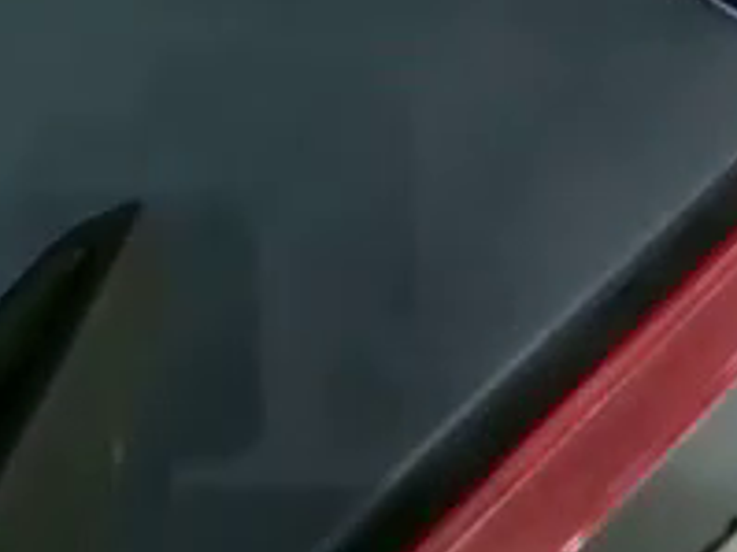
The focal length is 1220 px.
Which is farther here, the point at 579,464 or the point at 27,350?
the point at 579,464

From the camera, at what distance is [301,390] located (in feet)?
0.697

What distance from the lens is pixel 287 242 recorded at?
0.731 feet

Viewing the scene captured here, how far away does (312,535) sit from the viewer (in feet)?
0.668

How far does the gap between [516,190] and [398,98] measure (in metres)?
0.029

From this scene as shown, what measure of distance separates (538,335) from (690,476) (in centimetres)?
104.2

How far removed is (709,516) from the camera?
1.187m

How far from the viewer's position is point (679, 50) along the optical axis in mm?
239

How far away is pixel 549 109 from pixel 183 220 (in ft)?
0.236

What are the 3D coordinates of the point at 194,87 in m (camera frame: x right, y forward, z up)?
(-0.032, 0.234, 0.035)

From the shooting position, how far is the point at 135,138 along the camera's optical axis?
0.754 ft

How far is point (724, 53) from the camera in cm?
23.9

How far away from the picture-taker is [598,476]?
0.226 meters

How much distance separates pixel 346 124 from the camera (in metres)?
0.232

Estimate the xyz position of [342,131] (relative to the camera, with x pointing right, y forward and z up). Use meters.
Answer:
(-0.004, 0.231, 0.027)

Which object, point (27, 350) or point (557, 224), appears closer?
point (27, 350)

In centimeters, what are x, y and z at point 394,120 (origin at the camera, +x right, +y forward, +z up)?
(0.5, 23.2, 2.9)

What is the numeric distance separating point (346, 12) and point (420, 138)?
0.030 metres

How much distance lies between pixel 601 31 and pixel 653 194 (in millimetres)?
37

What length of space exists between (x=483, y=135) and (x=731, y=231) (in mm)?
51
